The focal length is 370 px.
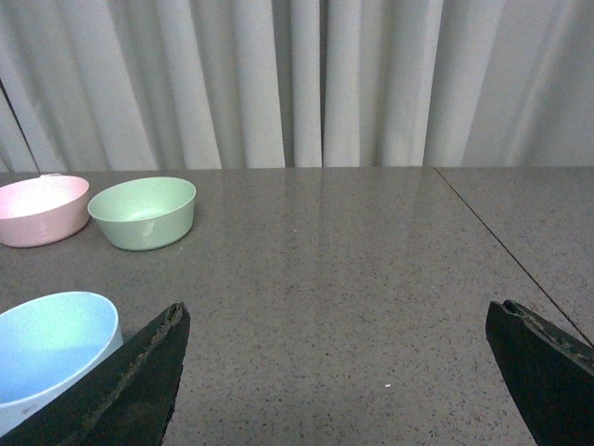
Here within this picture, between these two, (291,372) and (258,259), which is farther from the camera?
(258,259)

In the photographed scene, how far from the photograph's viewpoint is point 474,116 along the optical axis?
614 mm

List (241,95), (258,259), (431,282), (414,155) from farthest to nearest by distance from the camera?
(414,155)
(241,95)
(258,259)
(431,282)

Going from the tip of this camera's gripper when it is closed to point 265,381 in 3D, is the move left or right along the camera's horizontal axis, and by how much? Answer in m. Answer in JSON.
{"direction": "left", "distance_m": 0.030}

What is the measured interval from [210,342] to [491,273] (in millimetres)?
278

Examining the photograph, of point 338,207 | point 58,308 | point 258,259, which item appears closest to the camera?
point 58,308

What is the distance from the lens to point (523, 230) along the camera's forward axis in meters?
0.442

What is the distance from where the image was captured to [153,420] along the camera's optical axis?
0.079 metres

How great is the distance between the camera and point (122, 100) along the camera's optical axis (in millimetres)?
578

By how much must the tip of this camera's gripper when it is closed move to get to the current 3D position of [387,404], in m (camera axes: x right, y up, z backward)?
(0.052, -0.095, -0.143)

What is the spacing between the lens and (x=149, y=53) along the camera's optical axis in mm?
565

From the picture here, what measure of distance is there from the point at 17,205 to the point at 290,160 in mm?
398

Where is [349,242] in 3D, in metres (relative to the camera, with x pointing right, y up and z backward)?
(0.059, -0.018, -0.421)

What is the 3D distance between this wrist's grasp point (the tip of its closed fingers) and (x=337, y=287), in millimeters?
254

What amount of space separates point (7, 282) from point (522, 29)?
29.15 inches

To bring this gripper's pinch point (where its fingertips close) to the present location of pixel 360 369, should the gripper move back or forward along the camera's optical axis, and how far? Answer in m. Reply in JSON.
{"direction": "forward", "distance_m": 0.167}

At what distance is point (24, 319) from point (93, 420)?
0.208 metres

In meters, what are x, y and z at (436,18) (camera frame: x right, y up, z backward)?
(0.196, 0.295, -0.516)

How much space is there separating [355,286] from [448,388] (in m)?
0.123

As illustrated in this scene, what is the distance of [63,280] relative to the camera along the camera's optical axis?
0.365 meters

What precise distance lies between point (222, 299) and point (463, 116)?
49.6cm

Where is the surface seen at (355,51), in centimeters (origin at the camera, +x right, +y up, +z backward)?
(8.6, 26.1, -54.6)

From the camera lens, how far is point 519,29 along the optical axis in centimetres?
54.8

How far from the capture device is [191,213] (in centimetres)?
43.0

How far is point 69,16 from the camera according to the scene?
51.8 cm

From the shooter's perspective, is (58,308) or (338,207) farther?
(338,207)

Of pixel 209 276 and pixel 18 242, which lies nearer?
pixel 209 276
